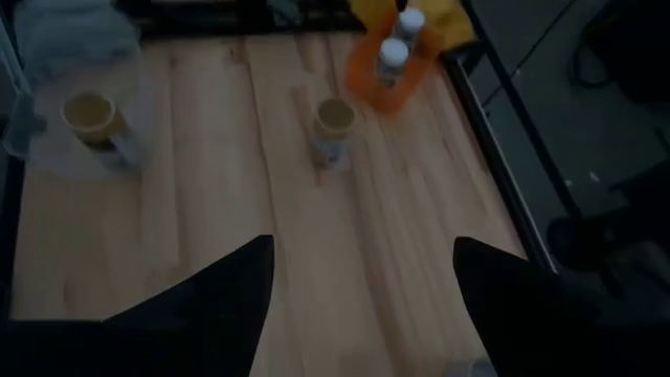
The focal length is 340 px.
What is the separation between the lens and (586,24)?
7.617 ft

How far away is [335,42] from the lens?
26.87 inches

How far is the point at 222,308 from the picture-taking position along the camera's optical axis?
0.224ft

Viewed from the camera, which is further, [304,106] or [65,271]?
[304,106]

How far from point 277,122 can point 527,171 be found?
1571 millimetres

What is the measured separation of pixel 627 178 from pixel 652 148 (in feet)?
1.19

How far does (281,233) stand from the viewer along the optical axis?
0.51 meters

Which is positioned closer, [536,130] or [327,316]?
[327,316]

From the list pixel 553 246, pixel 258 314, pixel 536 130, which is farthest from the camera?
pixel 536 130

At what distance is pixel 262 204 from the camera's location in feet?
1.71

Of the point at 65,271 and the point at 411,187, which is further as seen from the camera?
the point at 411,187

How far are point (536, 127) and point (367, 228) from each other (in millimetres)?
1745

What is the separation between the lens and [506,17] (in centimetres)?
221.3

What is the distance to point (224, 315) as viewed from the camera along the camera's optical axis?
6.9 cm

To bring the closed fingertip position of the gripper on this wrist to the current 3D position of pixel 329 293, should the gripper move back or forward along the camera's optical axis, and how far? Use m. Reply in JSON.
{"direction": "forward", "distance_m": 0.375}

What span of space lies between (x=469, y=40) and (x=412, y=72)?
0.508ft

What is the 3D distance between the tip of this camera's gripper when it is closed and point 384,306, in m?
0.41

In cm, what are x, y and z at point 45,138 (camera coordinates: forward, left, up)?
(50.5, 43.9, 7.8)

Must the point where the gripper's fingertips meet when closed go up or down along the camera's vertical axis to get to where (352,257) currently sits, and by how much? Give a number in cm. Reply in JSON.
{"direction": "down", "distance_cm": 8.1}

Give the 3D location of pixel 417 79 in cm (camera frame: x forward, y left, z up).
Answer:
(65.1, -15.2, 21.4)

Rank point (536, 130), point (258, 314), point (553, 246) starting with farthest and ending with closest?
point (536, 130) > point (553, 246) > point (258, 314)

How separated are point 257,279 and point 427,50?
68.9 centimetres

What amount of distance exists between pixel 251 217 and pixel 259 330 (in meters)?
0.43

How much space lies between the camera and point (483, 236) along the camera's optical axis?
0.56 meters

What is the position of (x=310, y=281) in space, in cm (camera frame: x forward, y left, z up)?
(48.7, 3.9, -12.9)

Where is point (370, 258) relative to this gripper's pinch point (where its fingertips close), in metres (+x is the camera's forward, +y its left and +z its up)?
(0.406, -0.038, -0.083)

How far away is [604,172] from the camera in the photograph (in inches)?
71.34
